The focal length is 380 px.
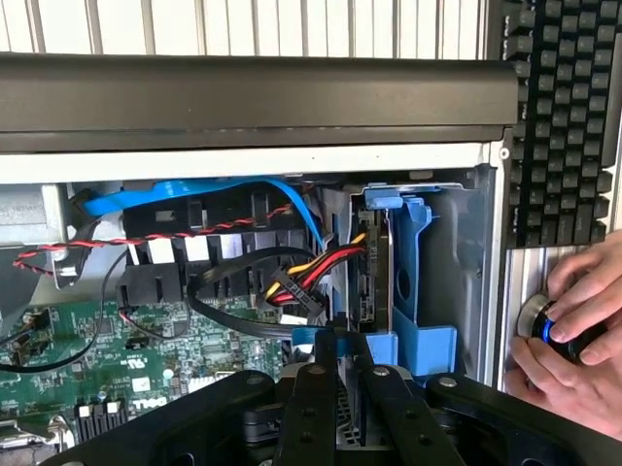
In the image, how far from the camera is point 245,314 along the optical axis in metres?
0.325

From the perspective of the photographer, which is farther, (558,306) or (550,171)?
(558,306)

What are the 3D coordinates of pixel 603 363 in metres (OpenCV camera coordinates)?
(0.279, 0.121, 0.361)

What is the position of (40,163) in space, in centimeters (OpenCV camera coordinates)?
(-10.3, -2.8, 14.3)

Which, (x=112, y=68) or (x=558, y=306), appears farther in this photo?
(x=558, y=306)

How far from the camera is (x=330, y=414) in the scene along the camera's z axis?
84 millimetres

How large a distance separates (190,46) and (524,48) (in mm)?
269

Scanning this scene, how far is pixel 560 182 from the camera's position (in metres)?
0.338

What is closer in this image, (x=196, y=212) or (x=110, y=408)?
(x=196, y=212)

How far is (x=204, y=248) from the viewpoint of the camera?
9.11 inches

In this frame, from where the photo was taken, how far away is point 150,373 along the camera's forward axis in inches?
12.60

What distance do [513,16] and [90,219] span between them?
1.127 ft

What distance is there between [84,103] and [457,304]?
0.689ft

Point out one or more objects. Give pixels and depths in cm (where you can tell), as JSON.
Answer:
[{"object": "black keyboard", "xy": [564, 117], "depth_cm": 32.7}, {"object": "blue-lit button", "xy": [547, 325], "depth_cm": 37.5}, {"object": "blue carrier", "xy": [416, 281]}]

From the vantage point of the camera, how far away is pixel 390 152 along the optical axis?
0.543 feet

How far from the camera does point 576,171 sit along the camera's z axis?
344 mm

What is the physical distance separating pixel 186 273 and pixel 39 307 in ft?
0.501

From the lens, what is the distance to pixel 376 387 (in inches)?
3.91
